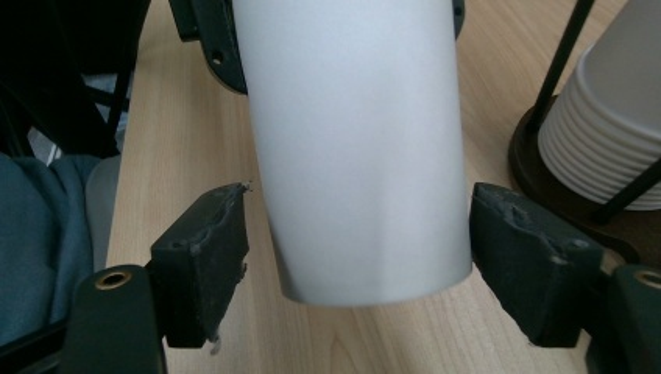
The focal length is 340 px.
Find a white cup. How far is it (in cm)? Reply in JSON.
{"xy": [348, 59], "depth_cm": 6.9}
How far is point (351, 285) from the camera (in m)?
0.09
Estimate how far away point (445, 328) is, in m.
0.16
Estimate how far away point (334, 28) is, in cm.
7.0
